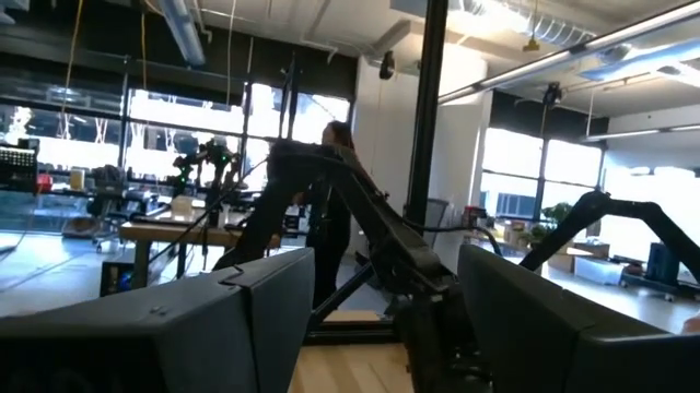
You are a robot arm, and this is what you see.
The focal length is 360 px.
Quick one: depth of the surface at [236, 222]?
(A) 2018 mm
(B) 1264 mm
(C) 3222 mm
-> (A)
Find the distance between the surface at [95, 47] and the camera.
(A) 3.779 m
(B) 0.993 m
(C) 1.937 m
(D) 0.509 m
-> (A)
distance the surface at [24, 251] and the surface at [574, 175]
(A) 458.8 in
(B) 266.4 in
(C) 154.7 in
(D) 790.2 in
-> (B)
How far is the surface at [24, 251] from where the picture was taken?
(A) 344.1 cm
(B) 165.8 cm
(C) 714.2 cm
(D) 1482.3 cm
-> (A)
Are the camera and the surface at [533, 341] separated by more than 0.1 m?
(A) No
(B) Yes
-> (A)
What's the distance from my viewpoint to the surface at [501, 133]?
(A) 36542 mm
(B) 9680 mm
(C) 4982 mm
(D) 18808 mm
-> (C)
